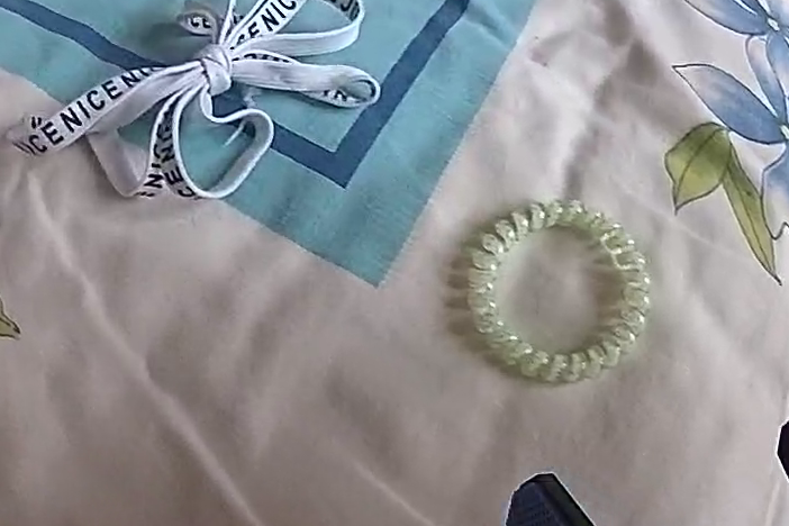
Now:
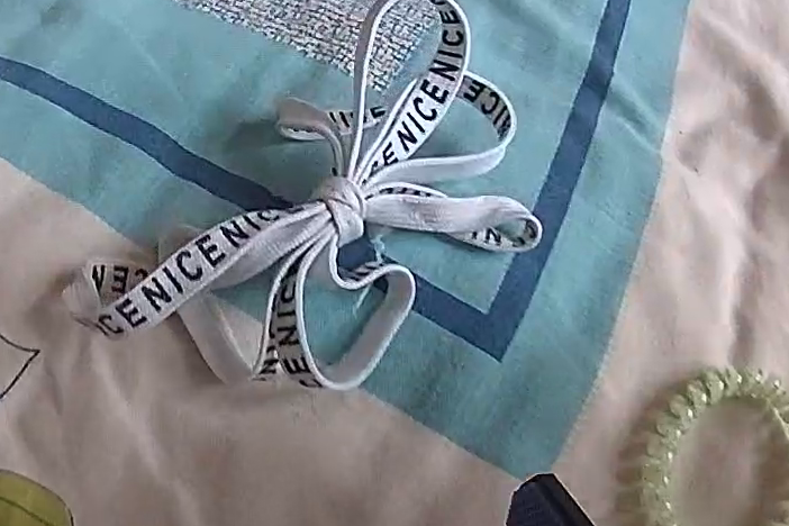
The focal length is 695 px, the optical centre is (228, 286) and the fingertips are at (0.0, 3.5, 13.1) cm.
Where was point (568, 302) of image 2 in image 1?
[405, 148]
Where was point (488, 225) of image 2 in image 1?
[336, 86]
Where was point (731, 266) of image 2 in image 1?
[567, 134]
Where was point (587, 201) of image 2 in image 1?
[431, 79]
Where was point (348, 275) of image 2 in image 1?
[217, 115]
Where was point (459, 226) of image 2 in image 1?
[311, 86]
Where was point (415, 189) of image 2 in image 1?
[274, 56]
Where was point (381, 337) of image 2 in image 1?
[245, 166]
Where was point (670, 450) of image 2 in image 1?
[494, 262]
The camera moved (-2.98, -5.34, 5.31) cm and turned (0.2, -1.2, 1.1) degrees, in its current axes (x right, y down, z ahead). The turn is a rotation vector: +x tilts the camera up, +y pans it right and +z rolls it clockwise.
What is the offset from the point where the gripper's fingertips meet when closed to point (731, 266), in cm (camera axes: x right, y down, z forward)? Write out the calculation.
Match in image 1: (567, 134)
Lens distortion: too large to triangulate
Depth ~ 18.2 cm
Right of the camera ~ 16.3 cm
Down from the camera ~ -0.6 cm
Offset = (right, down, depth) - fingertips = (16.3, -0.6, 18.2) - (0.0, 3.5, 13.1) = (16.3, -4.1, 5.1) cm
Between the fingers? no
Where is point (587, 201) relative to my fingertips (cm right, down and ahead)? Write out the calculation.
Match in image 1: (431, 79)
Lens distortion: too large to triangulate
Depth ~ 19.4 cm
Right of the camera ~ 11.1 cm
Down from the camera ~ -2.6 cm
Offset = (right, down, depth) - fingertips = (11.1, -2.6, 19.4) - (0.0, 3.5, 13.1) = (11.1, -6.1, 6.3) cm
Between the fingers? no
